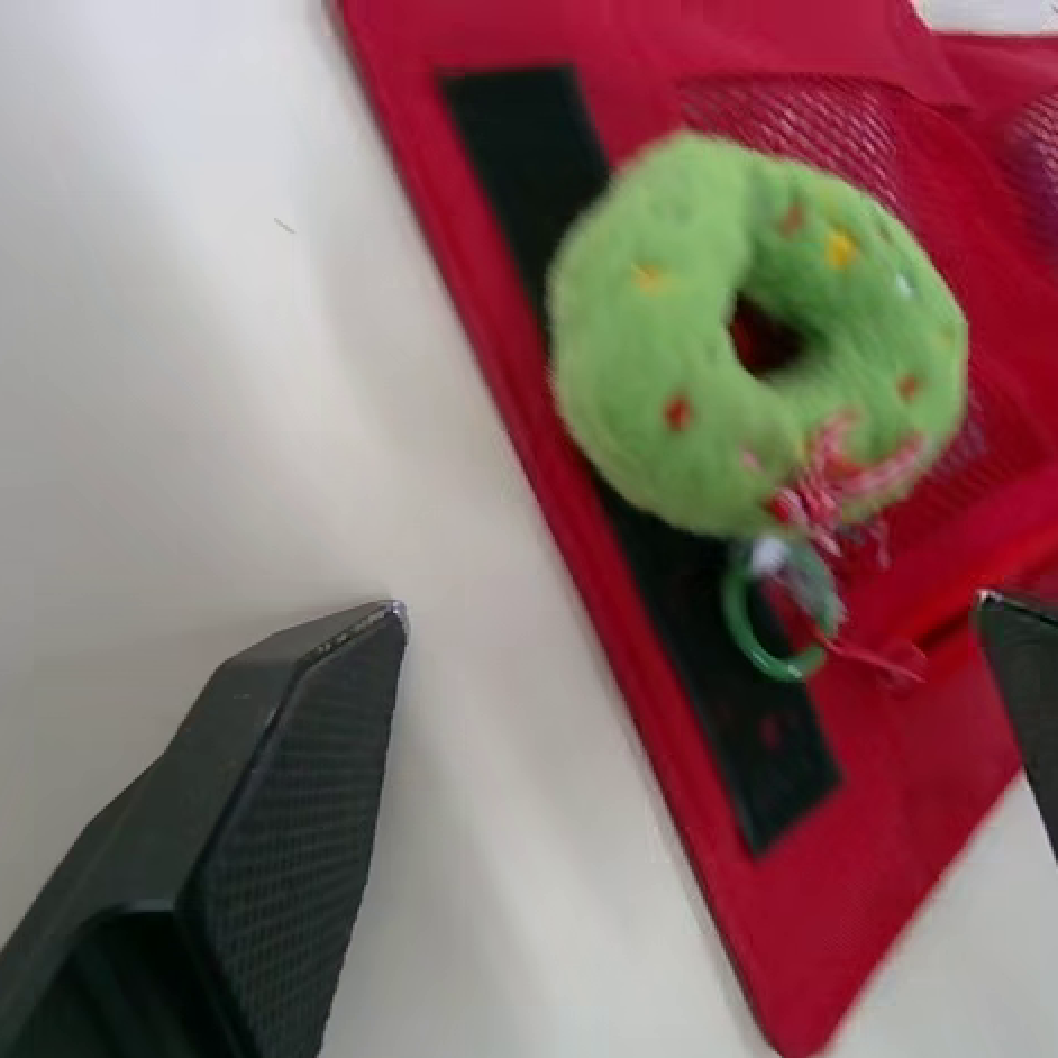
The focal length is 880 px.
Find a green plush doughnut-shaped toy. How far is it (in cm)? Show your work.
Pixel: (796, 450)
Opposite edges: (591, 212), (909, 486)
Span in the image = √((909 - 591)² + (486 - 212)²) = 420 px
Real span ≈ 5.8 cm
Depth = focal length · real span / span in the image = 880 · 5.8 / 420 = 12.2 cm
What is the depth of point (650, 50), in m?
0.137
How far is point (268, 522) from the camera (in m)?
0.091
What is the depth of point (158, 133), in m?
0.093
